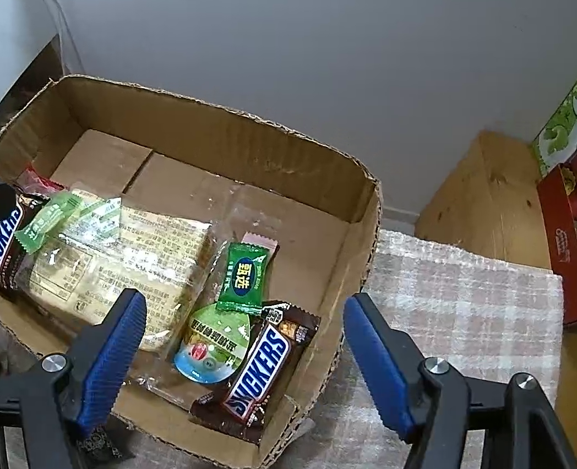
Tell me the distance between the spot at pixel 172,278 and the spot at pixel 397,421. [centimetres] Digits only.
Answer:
13.6
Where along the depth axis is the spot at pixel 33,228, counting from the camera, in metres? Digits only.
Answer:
0.161
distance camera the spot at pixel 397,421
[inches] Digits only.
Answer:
2.8
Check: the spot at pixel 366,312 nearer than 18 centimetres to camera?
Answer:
yes
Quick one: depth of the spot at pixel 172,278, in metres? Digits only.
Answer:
0.172
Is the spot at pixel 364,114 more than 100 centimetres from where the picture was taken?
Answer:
no
